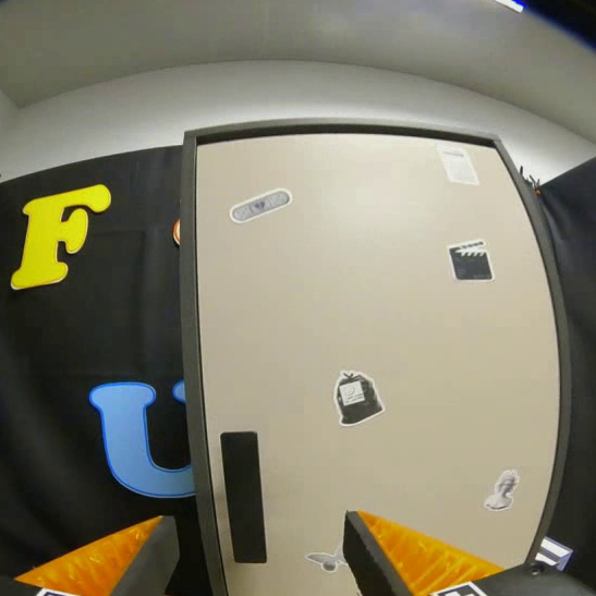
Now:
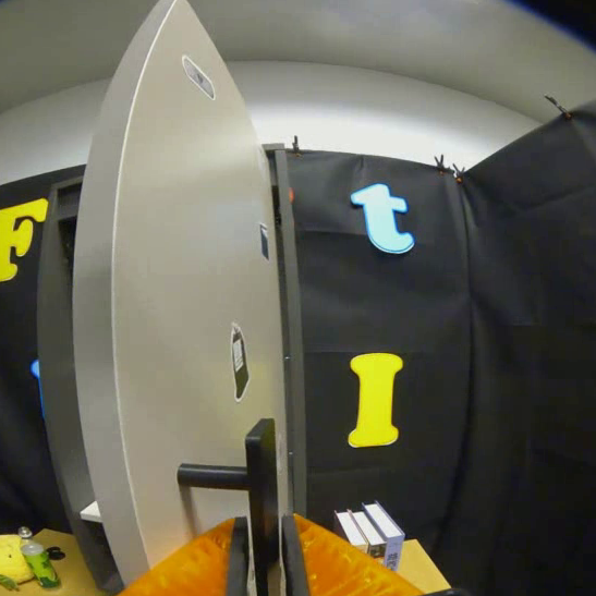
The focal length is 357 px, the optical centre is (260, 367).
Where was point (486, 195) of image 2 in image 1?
[570, 210]
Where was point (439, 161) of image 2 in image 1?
[520, 173]
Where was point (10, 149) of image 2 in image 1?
[50, 134]
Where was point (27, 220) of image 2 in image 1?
[81, 210]
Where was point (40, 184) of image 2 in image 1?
[95, 169]
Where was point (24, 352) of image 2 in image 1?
[74, 371]
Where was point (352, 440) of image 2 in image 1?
hidden
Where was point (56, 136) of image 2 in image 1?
[107, 121]
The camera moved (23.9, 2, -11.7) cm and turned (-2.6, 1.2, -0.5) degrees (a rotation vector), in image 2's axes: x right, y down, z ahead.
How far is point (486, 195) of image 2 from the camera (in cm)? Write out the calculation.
Same point in image 1: (570, 210)
Lens distortion: too large to triangulate
Depth: about 80.2 cm
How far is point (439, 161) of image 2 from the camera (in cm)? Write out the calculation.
Same point in image 1: (520, 173)
Lens distortion: too large to triangulate
Depth: about 90.3 cm
